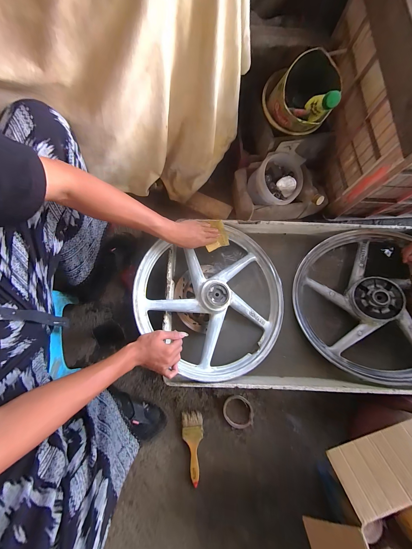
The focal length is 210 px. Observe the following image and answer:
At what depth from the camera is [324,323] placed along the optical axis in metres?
0.831

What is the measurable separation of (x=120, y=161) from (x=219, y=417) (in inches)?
30.55

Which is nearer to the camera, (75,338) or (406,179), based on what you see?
(406,179)

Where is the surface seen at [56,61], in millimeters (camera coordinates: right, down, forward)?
(-269, -383, 373)

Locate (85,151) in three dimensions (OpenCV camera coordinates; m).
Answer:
(-0.296, -0.301, 0.509)

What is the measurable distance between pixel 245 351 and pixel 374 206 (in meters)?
0.646

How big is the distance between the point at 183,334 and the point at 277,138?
0.616 m

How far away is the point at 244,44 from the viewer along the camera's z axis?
0.495 metres

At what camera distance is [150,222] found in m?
0.481

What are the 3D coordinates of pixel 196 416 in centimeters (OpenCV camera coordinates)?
(-2.7, 41.5, 60.7)

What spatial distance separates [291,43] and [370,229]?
1.856 feet

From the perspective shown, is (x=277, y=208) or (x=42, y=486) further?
(x=277, y=208)

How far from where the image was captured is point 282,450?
598mm

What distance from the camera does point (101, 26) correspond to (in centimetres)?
34.7

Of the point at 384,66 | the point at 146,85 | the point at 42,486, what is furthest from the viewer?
the point at 384,66

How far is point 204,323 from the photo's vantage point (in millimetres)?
634

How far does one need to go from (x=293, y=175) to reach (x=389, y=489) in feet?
2.642

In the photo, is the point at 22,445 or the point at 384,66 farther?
the point at 384,66

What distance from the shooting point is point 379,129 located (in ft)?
1.732

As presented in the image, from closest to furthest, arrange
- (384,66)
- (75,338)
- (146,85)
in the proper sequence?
1. (146,85)
2. (384,66)
3. (75,338)

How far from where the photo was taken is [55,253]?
0.465m

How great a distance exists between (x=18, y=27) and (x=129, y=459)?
0.828m

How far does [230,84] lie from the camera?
515 millimetres
